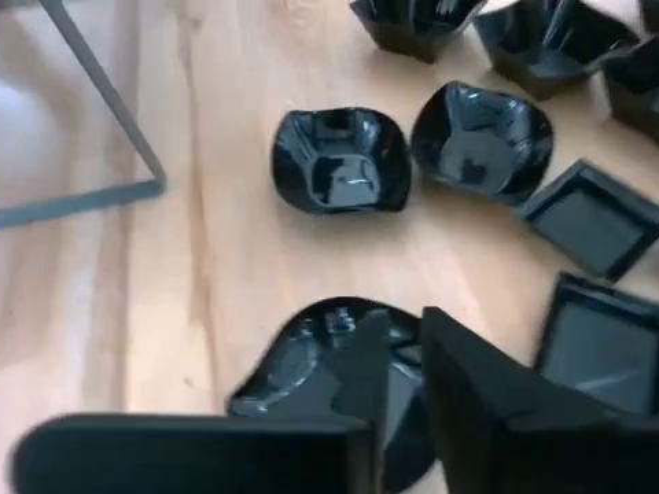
Question: What's the distance to the point at (26,196) from the camera position?
Answer: about 31.8 centimeters

Question: Find the depth of the point at (286,288).
Answer: about 24.9 centimeters

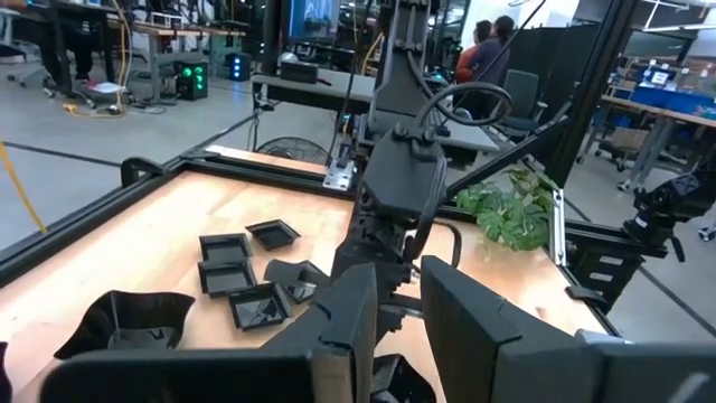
Question: What's the distance to the point at (352,271) from the camera position?
Answer: about 9.5 centimeters

Question: Find the depth of the point at (444,234).
Answer: about 66.7 centimeters

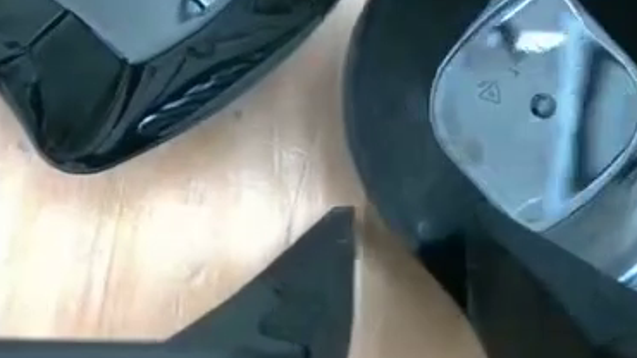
Question: What's the distance to the point at (484,183) from the camera position?
Answer: about 10.5 centimeters

Question: Find the depth of the point at (143,329).
Answer: about 9.6 centimeters

